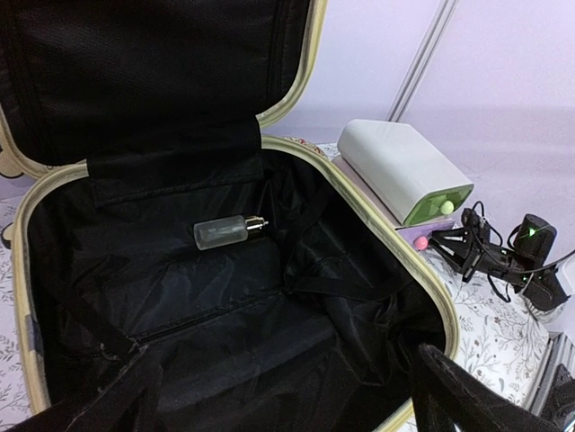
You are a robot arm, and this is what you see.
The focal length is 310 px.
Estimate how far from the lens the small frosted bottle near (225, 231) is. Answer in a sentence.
The estimated depth of the small frosted bottle near (225, 231) from the camera is 41.1 cm.
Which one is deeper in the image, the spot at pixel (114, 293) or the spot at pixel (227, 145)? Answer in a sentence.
Comparing the spot at pixel (114, 293) and the spot at pixel (227, 145), the more distant object is the spot at pixel (227, 145).
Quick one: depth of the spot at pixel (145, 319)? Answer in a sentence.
Measured from the camera, the spot at pixel (145, 319) is 30.8 cm away.
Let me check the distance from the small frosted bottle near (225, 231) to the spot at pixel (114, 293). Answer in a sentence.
A straight line from the small frosted bottle near (225, 231) to the spot at pixel (114, 293) would be 16.9 cm long.
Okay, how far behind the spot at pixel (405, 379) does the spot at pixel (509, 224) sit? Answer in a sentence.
How much farther the spot at pixel (509, 224) is than the spot at pixel (405, 379) from the camera: 29.3 cm.
